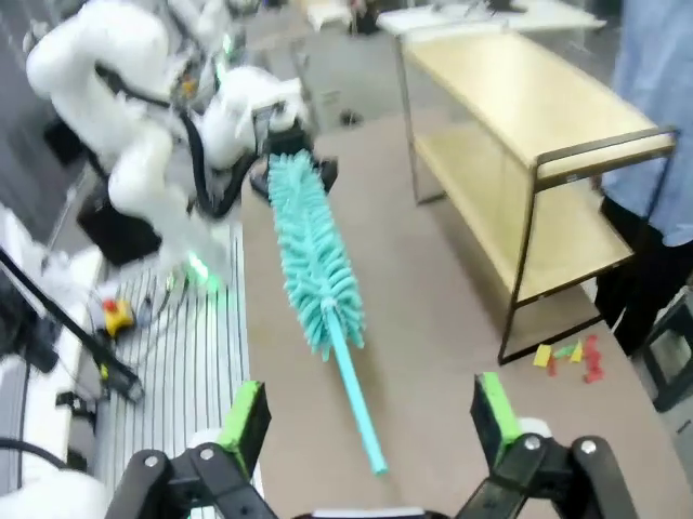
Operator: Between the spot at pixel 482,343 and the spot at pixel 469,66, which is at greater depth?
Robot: the spot at pixel 482,343
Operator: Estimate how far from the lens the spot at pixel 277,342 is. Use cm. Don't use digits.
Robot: sixty-seven centimetres
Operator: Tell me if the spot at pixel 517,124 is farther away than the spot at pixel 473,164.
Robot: no
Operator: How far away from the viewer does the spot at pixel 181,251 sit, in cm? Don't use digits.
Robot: ninety-five centimetres
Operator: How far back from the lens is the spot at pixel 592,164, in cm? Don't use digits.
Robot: thirty centimetres
